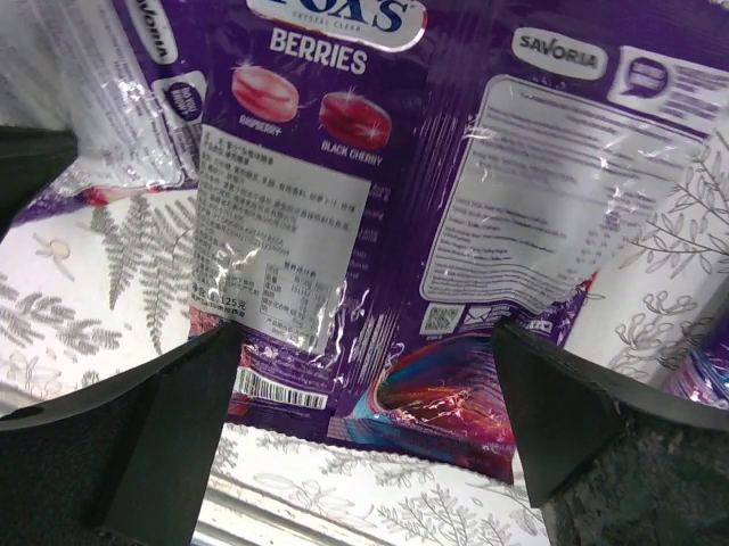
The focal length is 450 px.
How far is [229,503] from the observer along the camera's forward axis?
0.23m

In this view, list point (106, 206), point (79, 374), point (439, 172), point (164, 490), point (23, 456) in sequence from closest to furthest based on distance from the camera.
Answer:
point (23, 456) < point (164, 490) < point (439, 172) < point (106, 206) < point (79, 374)

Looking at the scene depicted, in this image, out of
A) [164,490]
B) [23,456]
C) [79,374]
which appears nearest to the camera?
[23,456]

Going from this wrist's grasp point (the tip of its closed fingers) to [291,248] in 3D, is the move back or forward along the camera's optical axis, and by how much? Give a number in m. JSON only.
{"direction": "back", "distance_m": 0.020}

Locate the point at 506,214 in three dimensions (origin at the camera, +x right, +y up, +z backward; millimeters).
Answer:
(38, 17, -122)

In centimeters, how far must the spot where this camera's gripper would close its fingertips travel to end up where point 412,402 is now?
3.0

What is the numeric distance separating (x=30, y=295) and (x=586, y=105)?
0.738 ft

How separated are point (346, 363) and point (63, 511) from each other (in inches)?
3.54

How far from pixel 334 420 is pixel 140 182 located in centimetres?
10.7

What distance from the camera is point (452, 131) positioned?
0.11 meters

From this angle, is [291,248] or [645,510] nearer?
[645,510]

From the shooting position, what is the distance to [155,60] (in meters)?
0.12

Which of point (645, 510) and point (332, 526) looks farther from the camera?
point (332, 526)

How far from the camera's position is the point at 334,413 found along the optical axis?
160mm

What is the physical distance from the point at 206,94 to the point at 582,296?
128 millimetres

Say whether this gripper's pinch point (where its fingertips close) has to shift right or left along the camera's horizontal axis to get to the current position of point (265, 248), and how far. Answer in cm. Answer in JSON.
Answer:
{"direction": "left", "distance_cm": 2.9}

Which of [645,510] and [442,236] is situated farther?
[442,236]

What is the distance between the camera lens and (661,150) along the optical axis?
0.12 m

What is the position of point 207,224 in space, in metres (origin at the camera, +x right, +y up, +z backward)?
(-0.047, 0.016, -0.131)

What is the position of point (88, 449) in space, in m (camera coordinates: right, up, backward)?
(-0.044, -0.027, -0.070)

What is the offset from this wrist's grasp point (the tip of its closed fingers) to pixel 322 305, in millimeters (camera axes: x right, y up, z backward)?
(-13, 10, 12)

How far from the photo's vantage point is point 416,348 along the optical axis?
14.2 centimetres

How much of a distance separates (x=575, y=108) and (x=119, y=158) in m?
0.14

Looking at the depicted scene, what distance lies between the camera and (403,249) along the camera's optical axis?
127 mm

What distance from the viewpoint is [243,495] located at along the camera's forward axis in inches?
8.78

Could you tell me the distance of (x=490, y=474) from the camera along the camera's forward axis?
170mm

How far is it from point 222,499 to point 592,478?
7.91 inches
